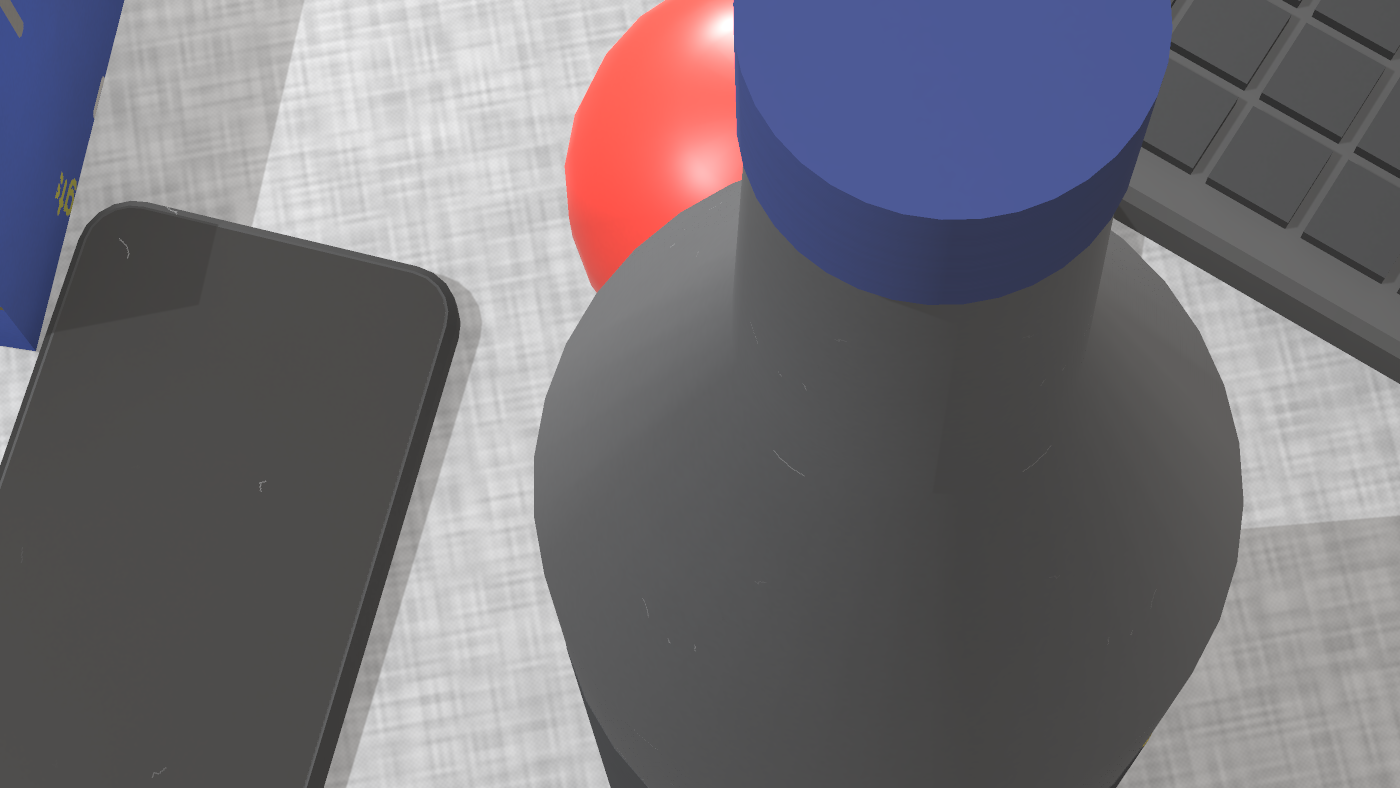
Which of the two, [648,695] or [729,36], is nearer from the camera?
[648,695]

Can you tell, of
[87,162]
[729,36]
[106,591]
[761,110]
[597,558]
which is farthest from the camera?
[87,162]

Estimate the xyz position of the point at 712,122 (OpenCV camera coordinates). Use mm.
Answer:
(2, -43, 447)

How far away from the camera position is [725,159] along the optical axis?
44.5 centimetres

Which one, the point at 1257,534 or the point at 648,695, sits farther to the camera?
the point at 1257,534

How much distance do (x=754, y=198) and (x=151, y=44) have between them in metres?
0.33

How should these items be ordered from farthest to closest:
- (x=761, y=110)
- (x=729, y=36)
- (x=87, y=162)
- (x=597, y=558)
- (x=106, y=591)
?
(x=87, y=162) > (x=106, y=591) > (x=729, y=36) > (x=597, y=558) > (x=761, y=110)

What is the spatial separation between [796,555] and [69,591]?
0.833 feet

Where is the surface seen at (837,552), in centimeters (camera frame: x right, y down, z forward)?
(1.3, 1.4, 25.7)

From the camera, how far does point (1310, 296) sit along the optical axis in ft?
1.61

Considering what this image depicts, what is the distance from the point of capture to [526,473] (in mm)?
498

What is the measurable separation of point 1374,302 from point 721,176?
0.12 metres

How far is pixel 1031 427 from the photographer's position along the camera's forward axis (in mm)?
243

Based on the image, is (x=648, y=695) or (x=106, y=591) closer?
(x=648, y=695)

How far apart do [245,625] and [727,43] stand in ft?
0.42

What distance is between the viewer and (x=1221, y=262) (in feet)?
1.63

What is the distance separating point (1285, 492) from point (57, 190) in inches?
8.80

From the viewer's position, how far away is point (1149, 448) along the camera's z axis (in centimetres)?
27.1

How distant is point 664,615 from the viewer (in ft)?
0.92

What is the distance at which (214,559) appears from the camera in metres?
0.49

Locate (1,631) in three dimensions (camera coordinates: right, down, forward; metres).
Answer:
(-0.119, 0.041, 0.483)

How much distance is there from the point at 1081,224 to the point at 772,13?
0.087ft

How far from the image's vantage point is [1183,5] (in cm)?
50.7
